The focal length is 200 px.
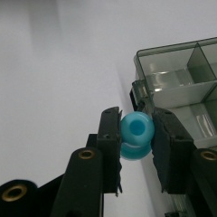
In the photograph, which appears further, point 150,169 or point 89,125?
point 89,125

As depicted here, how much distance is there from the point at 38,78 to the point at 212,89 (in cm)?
19.0

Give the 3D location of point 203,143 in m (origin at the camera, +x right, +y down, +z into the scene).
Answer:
(0.078, 0.028, 0.157)

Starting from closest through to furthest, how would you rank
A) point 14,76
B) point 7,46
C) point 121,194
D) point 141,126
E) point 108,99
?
1. point 141,126
2. point 121,194
3. point 108,99
4. point 14,76
5. point 7,46

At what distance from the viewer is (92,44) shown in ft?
0.833

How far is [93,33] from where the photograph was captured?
0.263 m

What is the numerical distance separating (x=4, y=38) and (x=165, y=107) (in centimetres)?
22.7

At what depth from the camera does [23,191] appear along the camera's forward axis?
5.9 cm

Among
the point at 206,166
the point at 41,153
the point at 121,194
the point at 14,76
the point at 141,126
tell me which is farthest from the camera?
the point at 14,76

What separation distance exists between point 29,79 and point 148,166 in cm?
16.7

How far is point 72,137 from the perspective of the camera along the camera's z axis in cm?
20.0

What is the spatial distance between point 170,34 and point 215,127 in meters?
0.134

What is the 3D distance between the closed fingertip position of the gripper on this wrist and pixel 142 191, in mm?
93

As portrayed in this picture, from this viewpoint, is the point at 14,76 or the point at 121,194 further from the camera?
the point at 14,76

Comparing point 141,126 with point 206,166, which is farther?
point 141,126

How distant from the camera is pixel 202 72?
19.4 cm

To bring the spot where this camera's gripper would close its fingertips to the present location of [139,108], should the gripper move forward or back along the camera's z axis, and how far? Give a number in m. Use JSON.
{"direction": "forward", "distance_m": 0.076}

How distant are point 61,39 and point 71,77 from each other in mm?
64

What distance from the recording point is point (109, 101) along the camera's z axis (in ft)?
0.708

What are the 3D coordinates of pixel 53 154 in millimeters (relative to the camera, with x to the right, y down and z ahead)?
(-53, 45, 194)

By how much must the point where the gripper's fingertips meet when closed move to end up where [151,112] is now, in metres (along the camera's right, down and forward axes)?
(0.024, -0.003, 0.057)

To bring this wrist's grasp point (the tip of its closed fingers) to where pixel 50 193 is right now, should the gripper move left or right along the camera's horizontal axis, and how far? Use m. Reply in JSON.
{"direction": "left", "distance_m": 0.032}

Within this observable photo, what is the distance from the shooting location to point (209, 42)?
19.8 cm

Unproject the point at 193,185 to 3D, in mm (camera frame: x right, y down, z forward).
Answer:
(29, 27, 67)

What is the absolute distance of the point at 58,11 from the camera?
28.5 cm

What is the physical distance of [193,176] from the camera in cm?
6.5

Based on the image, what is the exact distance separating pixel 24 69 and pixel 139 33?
0.500ft
